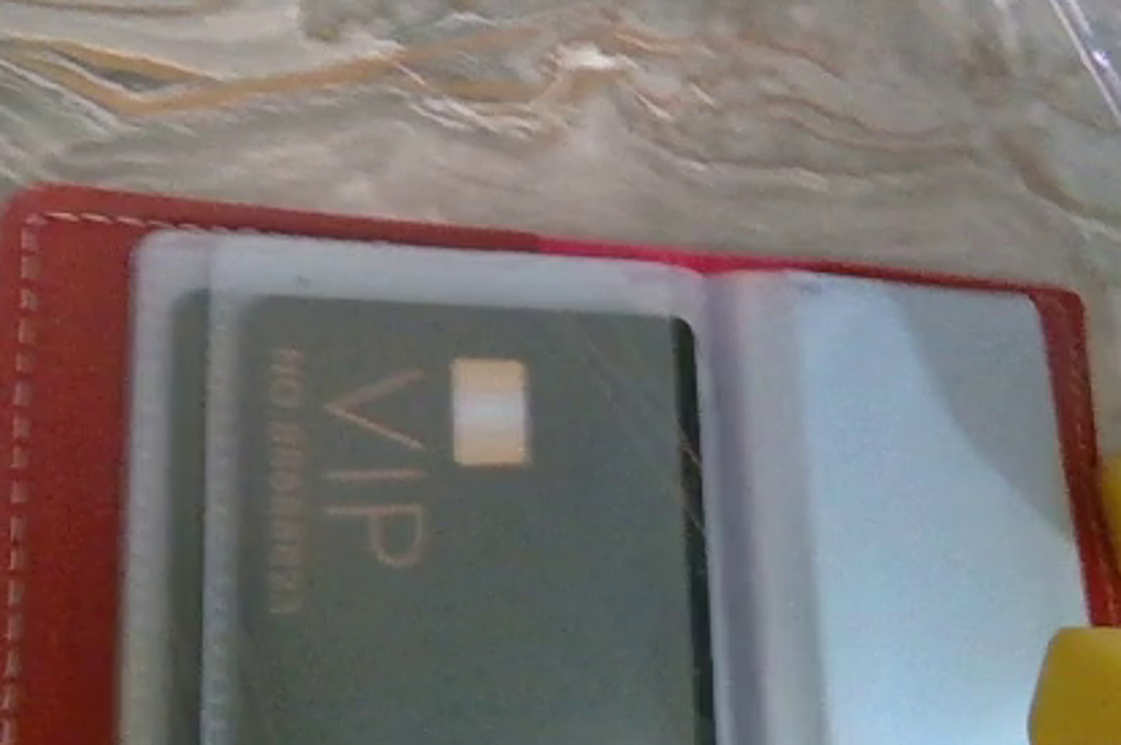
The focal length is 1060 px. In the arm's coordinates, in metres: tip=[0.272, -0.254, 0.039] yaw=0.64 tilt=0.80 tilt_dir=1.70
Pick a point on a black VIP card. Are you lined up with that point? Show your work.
Black VIP card: at (452, 643)
Spot straight below the gripper: (437, 670)
Error right in the image ≈ 0.001 m
Error up in the image ≈ 0.002 m
Image right, in the arm's axes = (cos(yaw), sin(yaw)) = (cos(0.64), sin(0.64)) = (0.802, 0.597)
Image up, in the arm's axes = (-sin(yaw), cos(yaw)) = (-0.597, 0.802)
Move = error right × image right + error up × image up = 0.001 × (0.802, 0.597) + 0.002 × (-0.597, 0.802) = (0.000, 0.002) m
Goal = tip + move = (0.272, -0.254) + (0.000, 0.002) = (0.272, -0.252) m
Distance to move = √(0.000² + 0.002²) = 0.002 m
Lined up (within 0.02 m)? 0.002 < 0.02, so yes
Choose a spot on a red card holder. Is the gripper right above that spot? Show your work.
Red card holder: at (881, 506)
Spot straight below the gripper: (437, 670)
Error right in the image ≈ 0.063 m
Error up in the image ≈ 0.017 m
Image right, in the arm's axes = (cos(yaw), sin(yaw)) = (cos(0.64), sin(0.64)) = (0.802, 0.597)
Image up, in the arm's axes = (-sin(yaw), cos(yaw)) = (-0.597, 0.802)
Move = error right × image right + error up × image up = 0.063 × (0.802, 0.597) + 0.017 × (-0.597, 0.802) = (0.040, 0.051) m
Goal = tip + move = (0.272, -0.254) + (0.040, 0.051) = (0.312, -0.203) m
Distance to move = √(0.040² + 0.051²) = 0.065 m
Lined up (within 0.02 m)? 0.065 ≥ 0.02, so no
